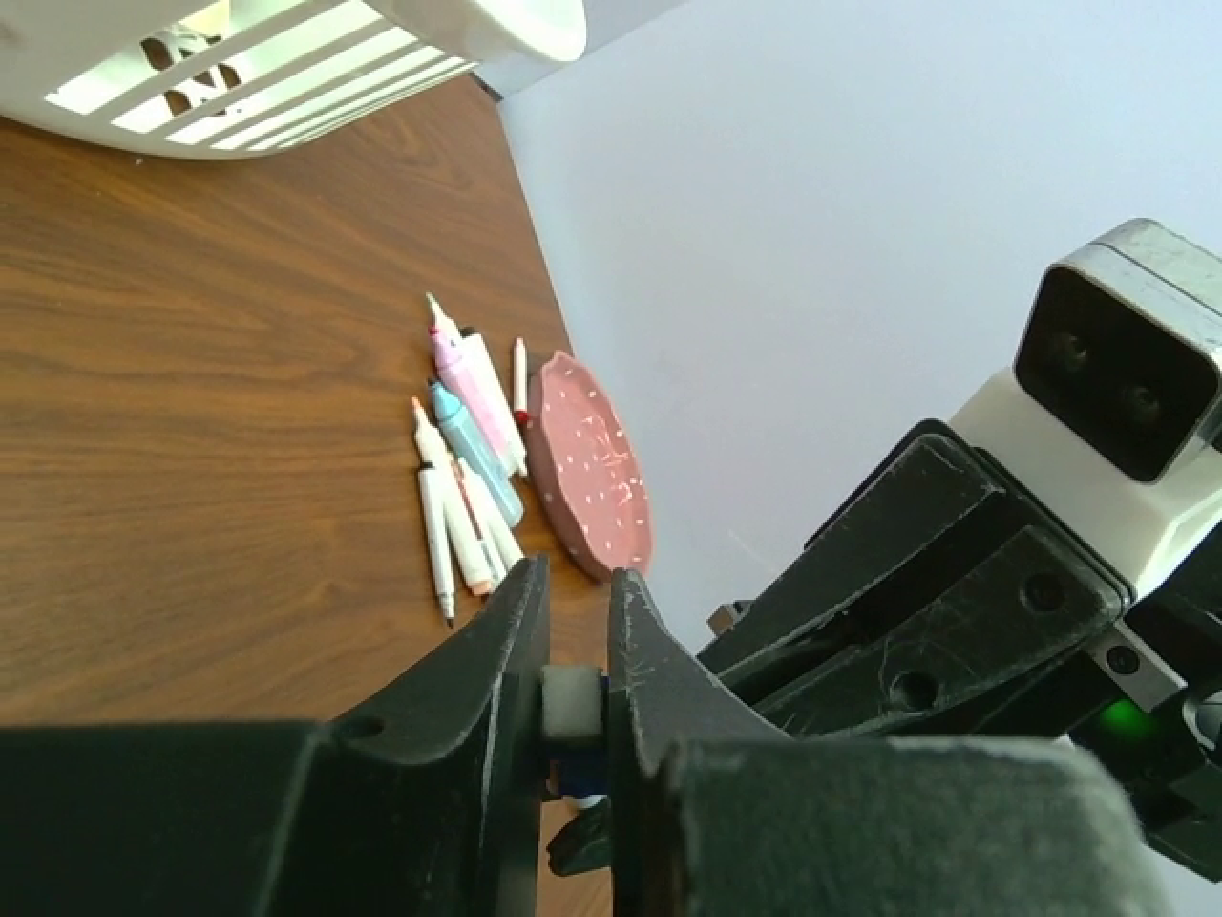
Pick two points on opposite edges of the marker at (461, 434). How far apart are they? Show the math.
Real size ≈ 9.7 cm
Edges: (431, 382), (515, 524)
Size in pixels = sqrt((515 - 431)^2 + (524 - 382)^2) = 165 px
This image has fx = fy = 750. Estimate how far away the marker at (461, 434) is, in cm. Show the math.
Distance from the camera = focal length * real size / size in pixels = 750 * 9.7 / 165 = 44.1 cm
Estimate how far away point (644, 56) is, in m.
0.755
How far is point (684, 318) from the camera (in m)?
0.733
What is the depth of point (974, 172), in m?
0.649
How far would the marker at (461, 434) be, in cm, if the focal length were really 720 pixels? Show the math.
Distance from the camera = focal length * real size / size in pixels = 720 * 9.7 / 165 = 42.3 cm
